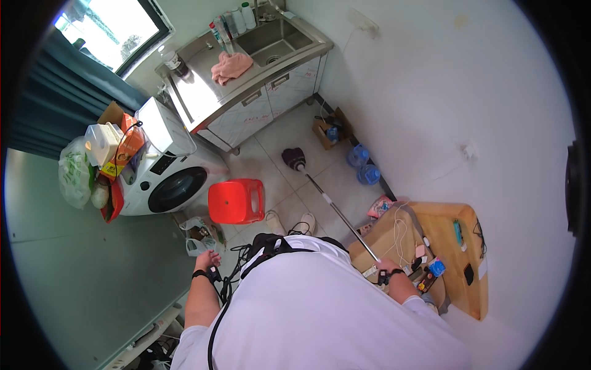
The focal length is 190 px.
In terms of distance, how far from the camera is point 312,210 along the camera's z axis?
141.6cm

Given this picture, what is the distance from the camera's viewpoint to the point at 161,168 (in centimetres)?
75.0

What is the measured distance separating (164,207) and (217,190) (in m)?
0.40

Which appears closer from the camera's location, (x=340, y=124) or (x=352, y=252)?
(x=352, y=252)

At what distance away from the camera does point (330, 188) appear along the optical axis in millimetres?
1454

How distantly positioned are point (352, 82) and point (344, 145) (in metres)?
0.56

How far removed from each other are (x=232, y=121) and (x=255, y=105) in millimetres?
153

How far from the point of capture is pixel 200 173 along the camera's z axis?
3.517 ft

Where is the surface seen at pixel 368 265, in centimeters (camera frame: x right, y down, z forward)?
(47.8, 48.3, 104.2)

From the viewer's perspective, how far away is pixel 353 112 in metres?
1.13

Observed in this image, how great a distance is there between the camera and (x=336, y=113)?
1302 millimetres

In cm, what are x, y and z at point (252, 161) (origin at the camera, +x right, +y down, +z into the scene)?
(-31.7, -20.9, 145.9)

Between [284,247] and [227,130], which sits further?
[227,130]

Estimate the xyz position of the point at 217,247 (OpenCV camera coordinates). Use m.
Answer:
(-0.551, 0.435, 1.269)

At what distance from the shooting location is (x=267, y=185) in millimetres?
1450

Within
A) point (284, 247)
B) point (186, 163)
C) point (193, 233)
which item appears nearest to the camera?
point (284, 247)

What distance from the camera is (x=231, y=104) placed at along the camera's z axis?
796 mm

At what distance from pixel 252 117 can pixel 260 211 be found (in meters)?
0.66

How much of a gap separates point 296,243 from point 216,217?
2.450 ft

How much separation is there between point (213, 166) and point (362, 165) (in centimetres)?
112.0

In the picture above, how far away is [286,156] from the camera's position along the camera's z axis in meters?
1.39

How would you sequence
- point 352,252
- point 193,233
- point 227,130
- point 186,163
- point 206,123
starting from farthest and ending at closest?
1. point 193,233
2. point 352,252
3. point 227,130
4. point 186,163
5. point 206,123

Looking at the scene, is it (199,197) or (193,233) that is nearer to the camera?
(193,233)
